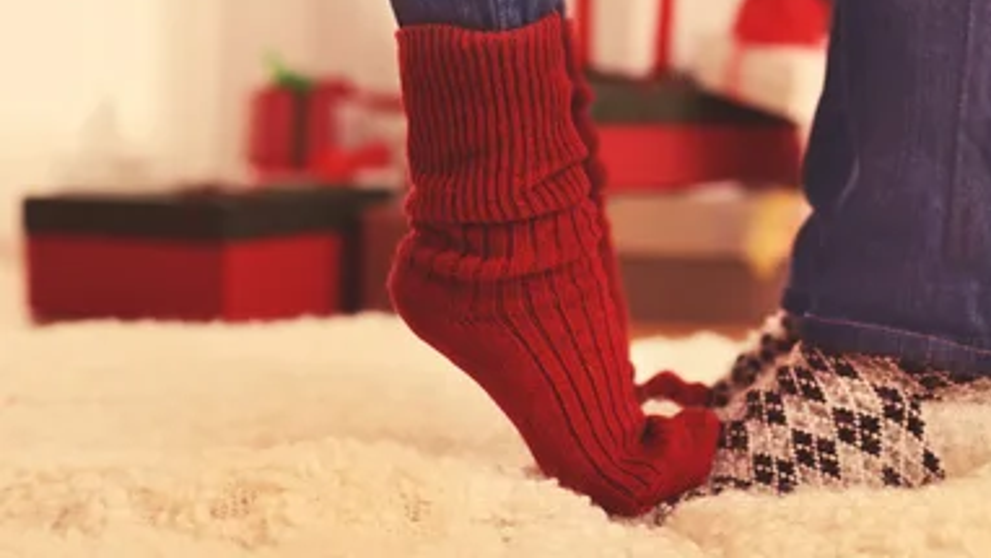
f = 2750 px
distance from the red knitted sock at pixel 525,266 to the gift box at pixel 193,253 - 1.00 m
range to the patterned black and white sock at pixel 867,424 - 1.82 m
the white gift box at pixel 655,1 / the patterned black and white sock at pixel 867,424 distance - 1.07 m
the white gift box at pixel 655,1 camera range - 2.83 m
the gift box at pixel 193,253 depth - 2.65 m
